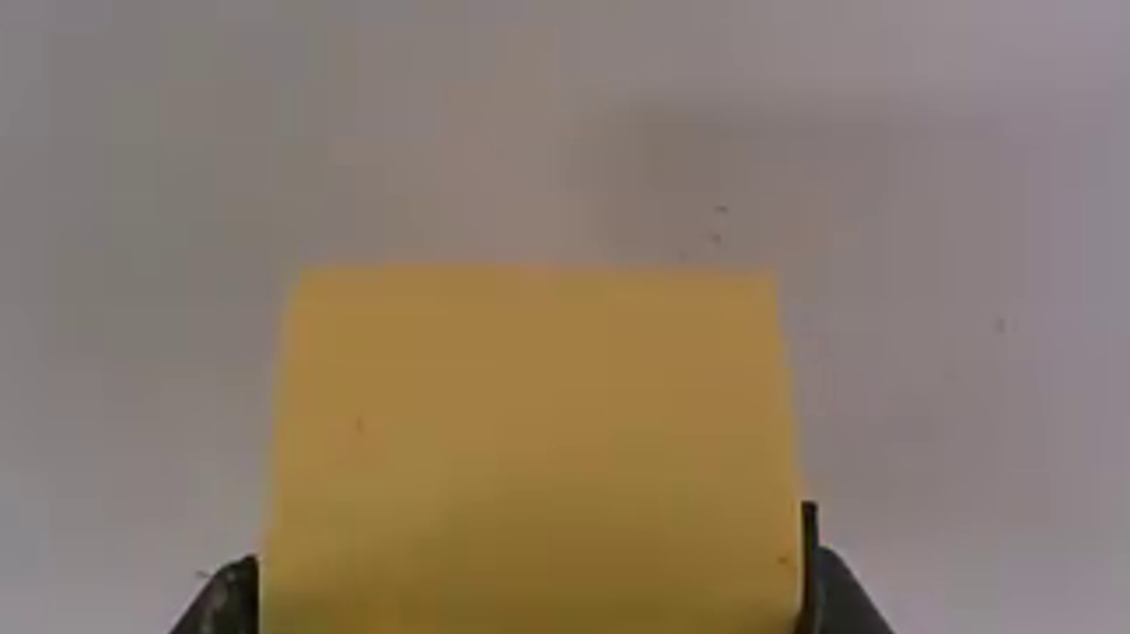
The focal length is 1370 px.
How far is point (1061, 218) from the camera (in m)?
0.123
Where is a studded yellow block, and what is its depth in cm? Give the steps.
Position in the image: (530, 548)
Opposite edges: (264, 621), (792, 621)
Size in pixels = 792 − 264 = 528 px
Real size ≈ 3.0 cm
Depth = focal length × real size / size in pixels = 1370 × 3.0 / 528 = 7.8 cm
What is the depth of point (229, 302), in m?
0.121
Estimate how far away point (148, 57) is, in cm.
11.3
